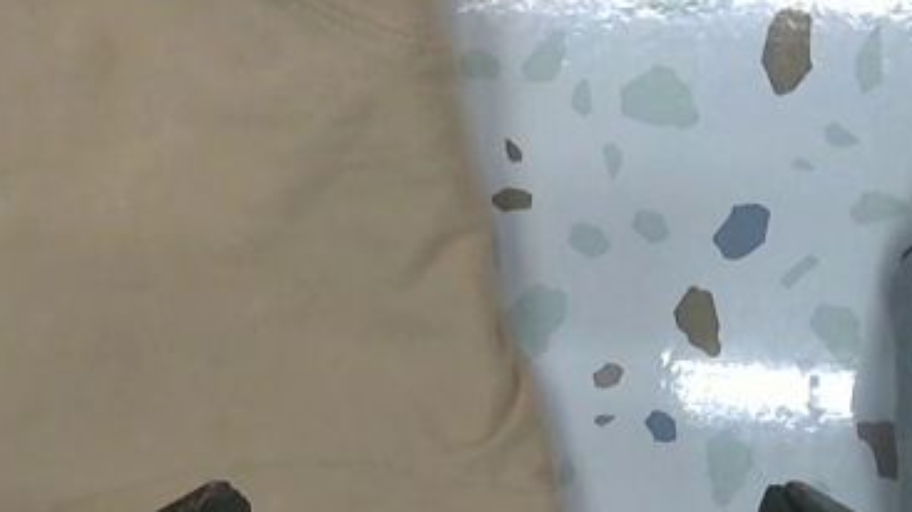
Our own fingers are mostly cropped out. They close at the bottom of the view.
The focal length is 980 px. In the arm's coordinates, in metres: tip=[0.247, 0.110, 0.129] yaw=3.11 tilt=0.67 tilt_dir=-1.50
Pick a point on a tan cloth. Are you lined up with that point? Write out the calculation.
Tan cloth: at (90, 222)
Spot straight below the gripper: (545, 362)
Gap right in the picture ≈ -0.123 m
Gap up in the picture ≈ 0.038 m
Picture right, in the arm's axes = (cos(yaw), sin(yaw)) = (cos(3.11), sin(3.11)) = (-1.000, 0.032)
Picture up, in the arm's axes = (-sin(yaw), cos(yaw)) = (-0.032, -1.000)
Move = gap right × picture right + gap up × picture up = -0.123 × (-1.000, 0.032) + 0.038 × (-0.032, -1.000) = (0.122, -0.042) m
New position = tip + move = (0.247, 0.110) + (0.122, -0.042) = (0.369, 0.068) m
Distance to move = √(0.122² + (-0.042)²) = 0.129 m
Lined up (within 0.02 m)? 0.129 ≥ 0.02, so no
